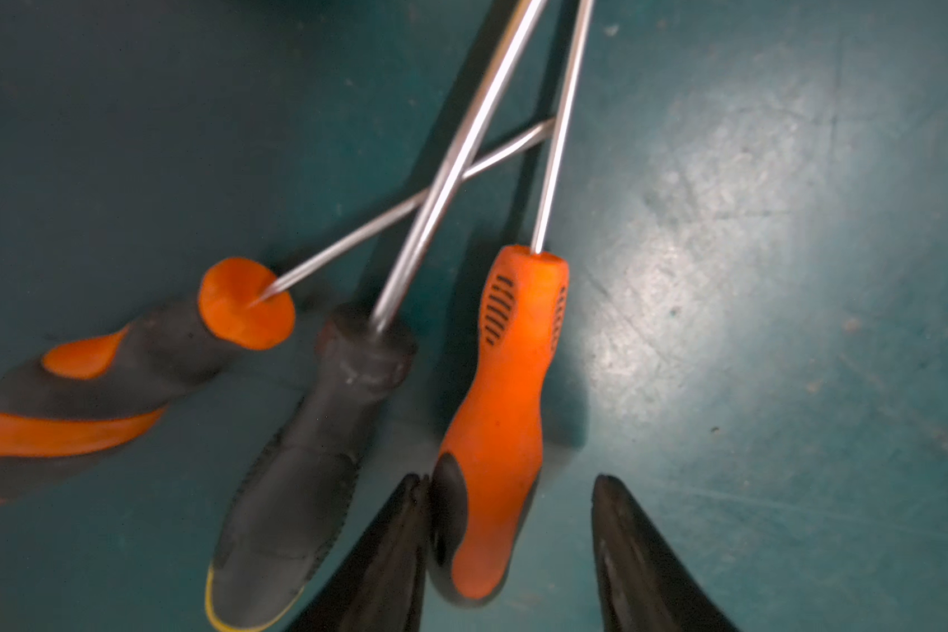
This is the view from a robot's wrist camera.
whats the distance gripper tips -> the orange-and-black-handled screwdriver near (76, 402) About 3.7 inches.
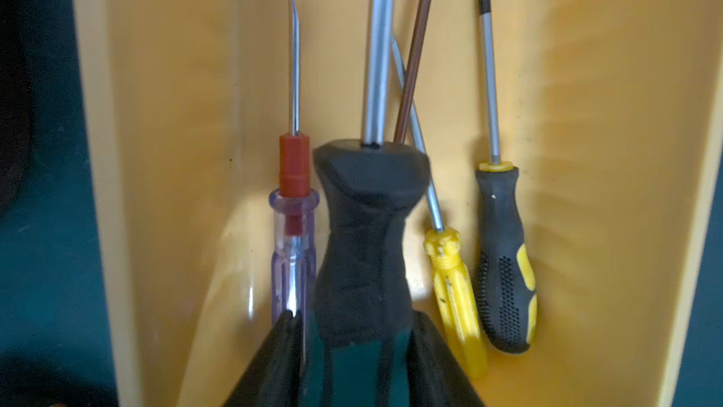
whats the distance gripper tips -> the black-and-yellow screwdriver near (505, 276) About 3.0 inches.
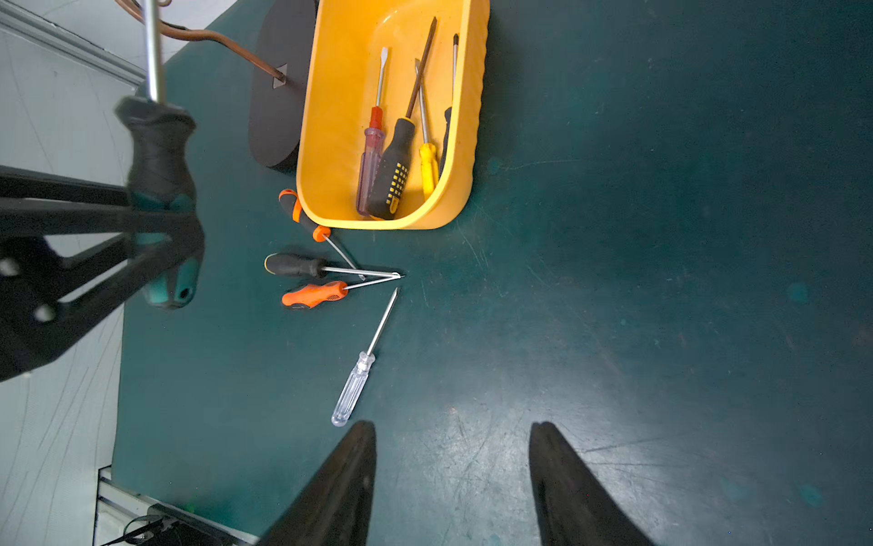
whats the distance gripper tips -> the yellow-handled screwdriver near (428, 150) About 9.7 inches.
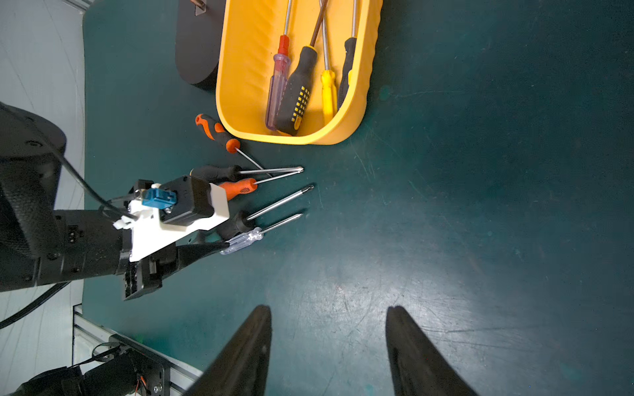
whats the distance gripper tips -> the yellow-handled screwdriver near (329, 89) About 8.4 inches.
